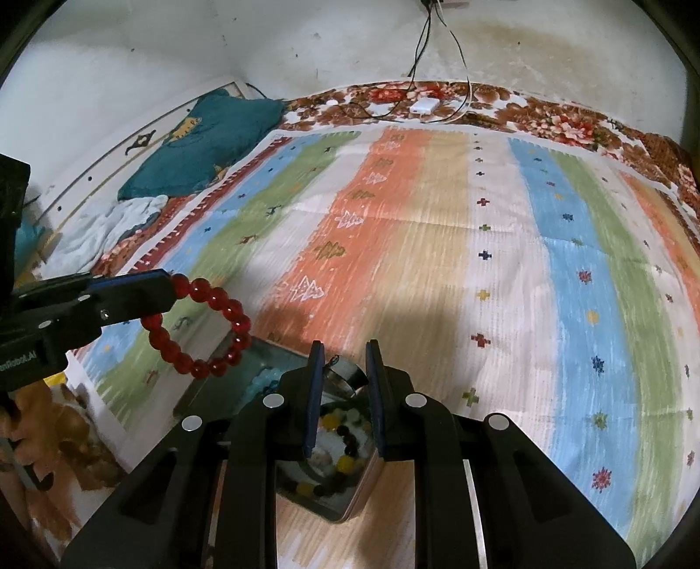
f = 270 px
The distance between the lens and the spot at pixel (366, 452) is 17.2 cm.
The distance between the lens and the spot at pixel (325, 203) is 42.2 cm.
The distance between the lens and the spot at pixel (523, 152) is 45.6 cm.
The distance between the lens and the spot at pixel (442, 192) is 39.0 cm.
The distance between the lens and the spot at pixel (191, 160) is 60.5 cm.
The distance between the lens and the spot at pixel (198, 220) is 49.0 cm.
